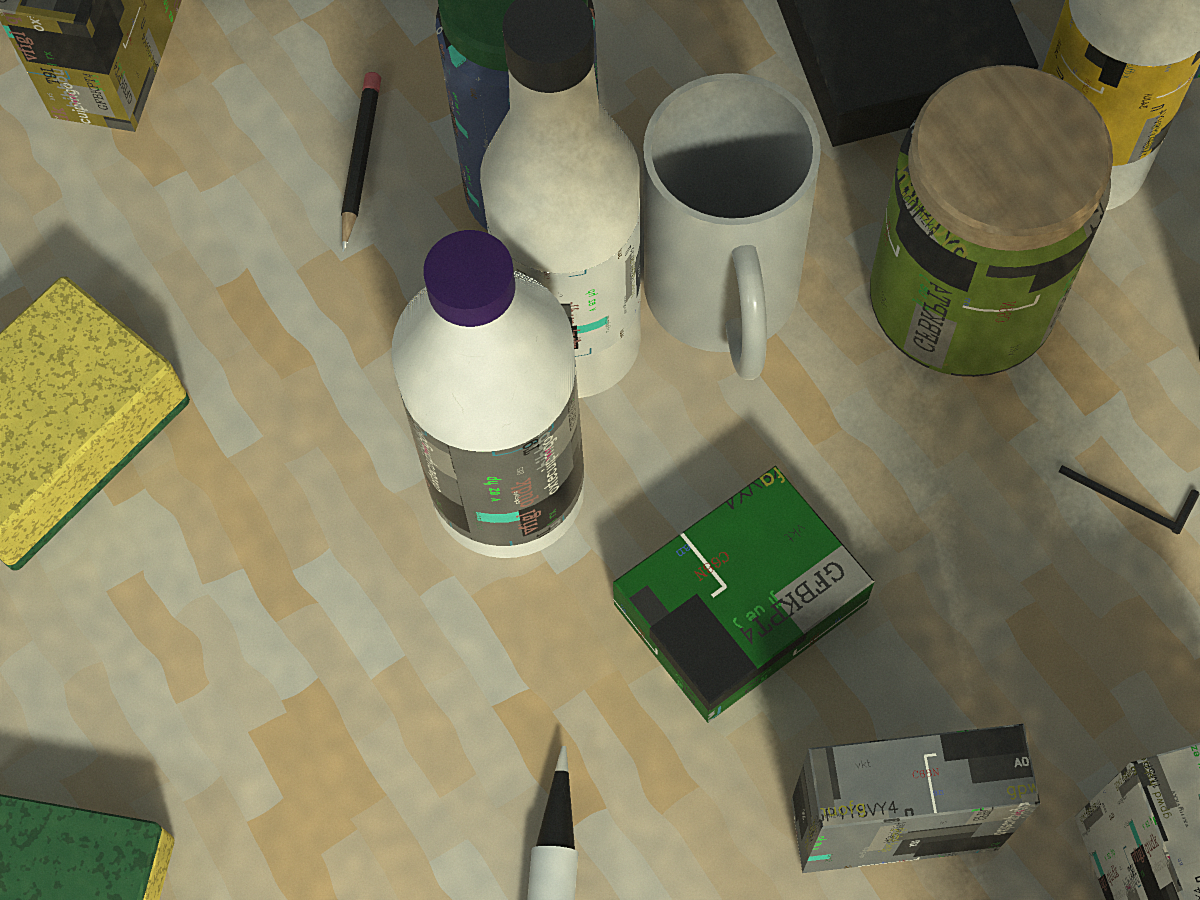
**the camera and the jar at (989, 219) less than 0.3 m apart?
[A] Yes
[B] No**
B

**Where along the depth axis is the hex key at (1135, 506), counting from the camera?
[A] 0.786 m
[B] 0.476 m**
A

**How far is the box at (742, 593) located from the jar at (989, 219)?
[A] 0.021 m
[B] 0.176 m
[C] 0.043 m
[D] 0.087 m**
B

**The box at (742, 593) is less than 0.5 m from camera, true?
[A] No
[B] Yes**
A

**How far are the hex key at (1135, 506) and point (840, 527) from each other?
[A] 0.124 m
[B] 0.030 m
[C] 0.015 m
[D] 0.061 m**
A

**Find the distance between point (861, 105) and point (819, 234).
[A] 0.060 m
[B] 0.129 m**
A

**Point (819, 234) vs point (537, 301): is the first one farther from the camera?
[A] No
[B] Yes**
B

